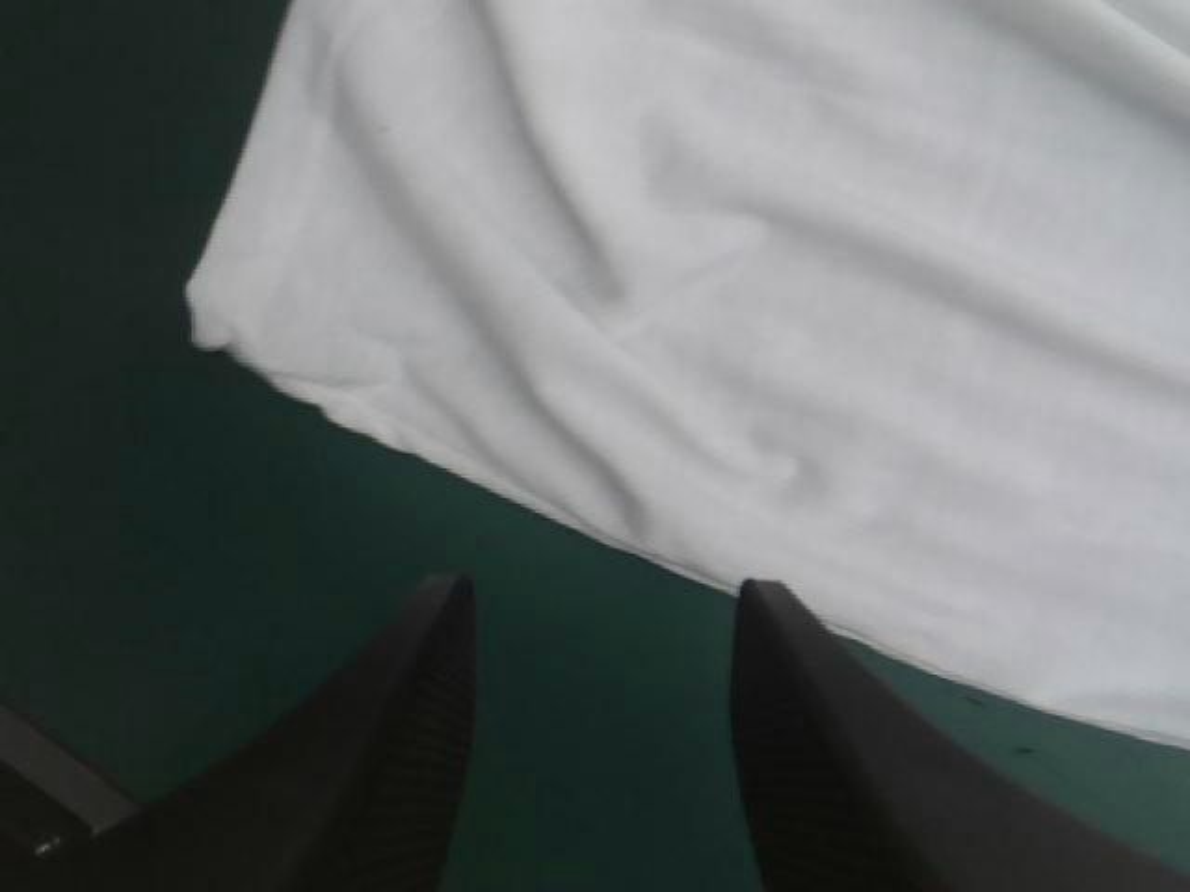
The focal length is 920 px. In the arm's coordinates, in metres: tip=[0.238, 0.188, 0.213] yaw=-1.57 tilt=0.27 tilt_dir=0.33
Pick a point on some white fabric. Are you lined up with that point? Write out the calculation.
White fabric: pixel (791, 288)
Where the gripper would land: (639, 470)
Gap right in the image: about 0.038 m
Gap up in the image: about 0.050 m
Image right, in the arm's axes = (cos(yaw), sin(yaw)) = (cos(-1.57), sin(-1.57)) = (0.001, -1.000)
Image up, in the arm's axes = (-sin(yaw), cos(yaw)) = (1.000, 0.001)
Move = gap right * image right + gap up * image up = 0.038 * (0.001, -1.000) + 0.050 * (1.000, 0.001) = (0.050, -0.038) m
Target = tip + move = (0.238, 0.188) + (0.050, -0.038) = (0.288, 0.150) m
Distance to move = sqrt(0.050^2 + (-0.038)^2) = 0.063 m
Lined up (within 0.02 m)? 0.063 >= 0.02, so no
